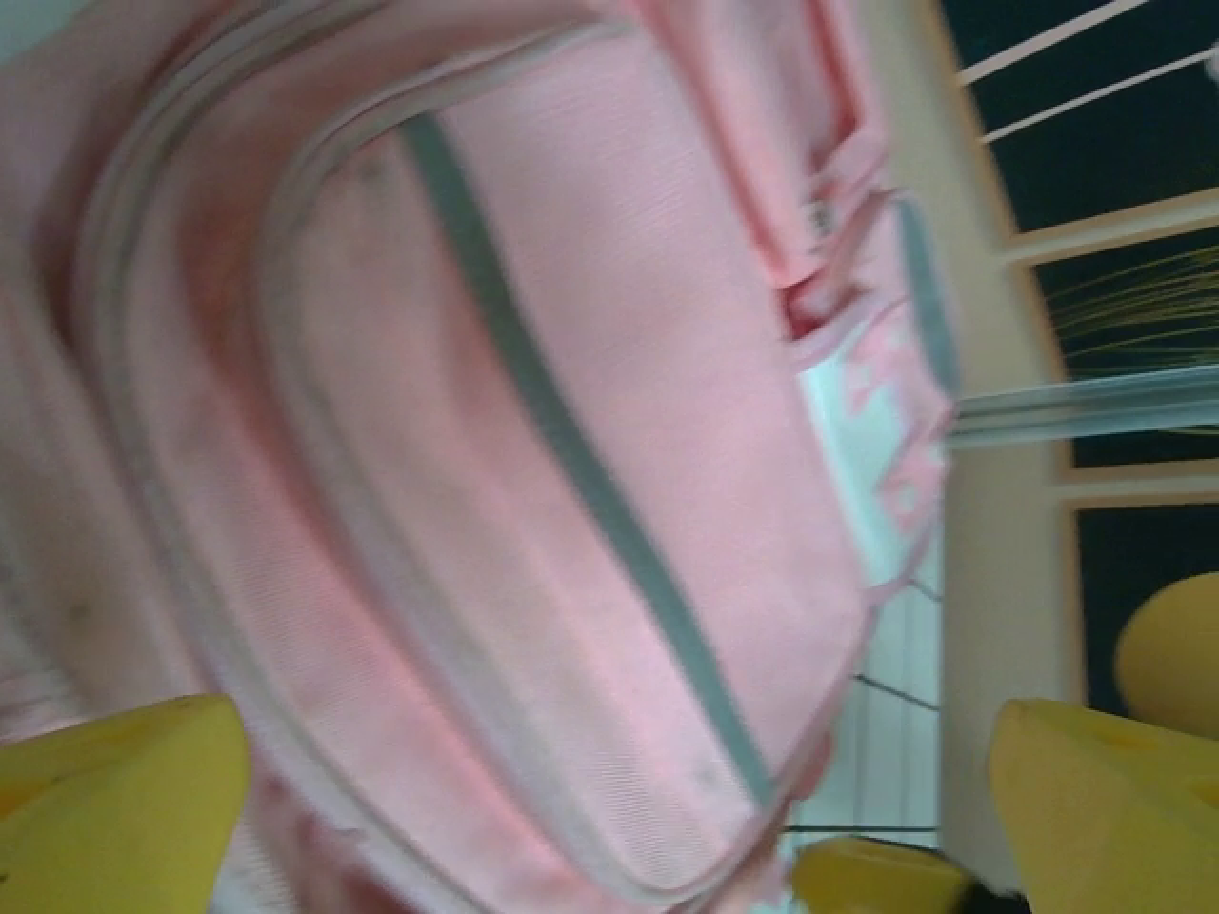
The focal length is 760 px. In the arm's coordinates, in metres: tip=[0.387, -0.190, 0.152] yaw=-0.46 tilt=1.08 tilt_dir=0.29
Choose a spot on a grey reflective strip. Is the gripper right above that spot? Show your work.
Grey reflective strip: at (454, 204)
Going straight down, the gripper lands at: (274, 689)
Error right in the image ≈ 0.015 m
Error up in the image ≈ 0.096 m
Image right, in the arm's axes = (cos(yaw), sin(yaw)) = (cos(-0.46), sin(-0.46)) = (0.896, -0.444)
Image up, in the arm's axes = (-sin(yaw), cos(yaw)) = (0.444, 0.896)
Move = error right × image right + error up × image up = 0.015 × (0.896, -0.444) + 0.096 × (0.444, 0.896) = (0.056, 0.079) m
Goal = tip + move = (0.387, -0.190) + (0.056, 0.079) = (0.443, -0.111) m
Distance to move = √(0.056² + 0.079²) = 0.097 m
Lined up (within 0.02 m)? 0.097 ≥ 0.02, so no
